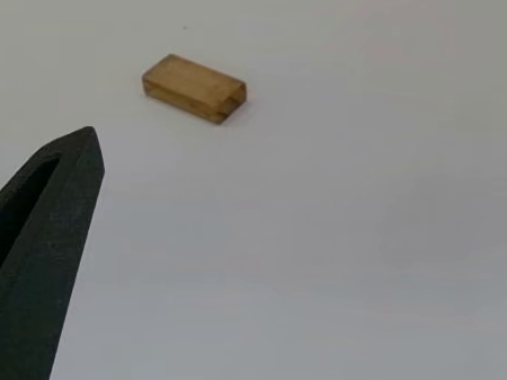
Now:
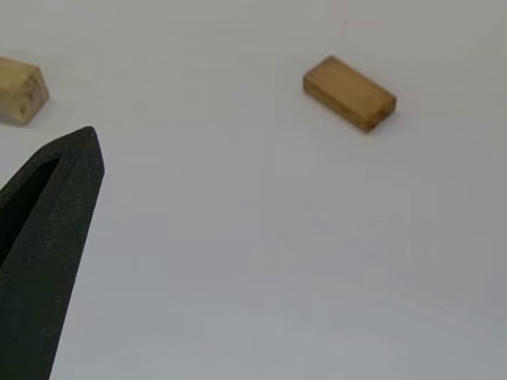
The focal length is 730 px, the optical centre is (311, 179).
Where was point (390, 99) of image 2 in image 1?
[238, 86]
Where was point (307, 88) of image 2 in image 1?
[147, 88]
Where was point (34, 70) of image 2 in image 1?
out of view
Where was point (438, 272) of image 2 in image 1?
[315, 246]
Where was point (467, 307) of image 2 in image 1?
[351, 275]
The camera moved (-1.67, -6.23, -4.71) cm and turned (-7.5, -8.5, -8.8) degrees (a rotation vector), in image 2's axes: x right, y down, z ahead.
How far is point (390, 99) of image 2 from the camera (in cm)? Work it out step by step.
Match in image 1: (238, 86)
Lens distortion: small
Without the rotation = (238, 86) rotated by (7.5, 8.5, 8.8) degrees = (369, -15)
Parallax in y = -15 - 99 = -114 px
Pixels from centre = -15 - 179 = -194 px
Depth = (focal length · move down - pixels from centre · move ahead) / parallax = (730 · (-6.23) - (-194) · (-4.71)) / (-114) = (-4547.9 - 913.74) / (-114) = -5461.64 / (-114) = 47.9 cm
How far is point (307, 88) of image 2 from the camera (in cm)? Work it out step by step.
Match in image 1: (147, 88)
Lens distortion: small
Without the rotation = (147, 88) rotated by (7.5, 8.5, 8.8) degrees = (278, -24)
Parallax in y = -24 - 88 = -112 px
Pixels from centre = -24 - 179 = -203 px
Depth = (focal length · move down - pixels from centre · move ahead) / parallax = (730 · (-6.23) - (-203) · (-4.71)) / (-112) = (-4547.9 - 956.13) / (-112) = -5504.03 / (-112) = 49.1 cm
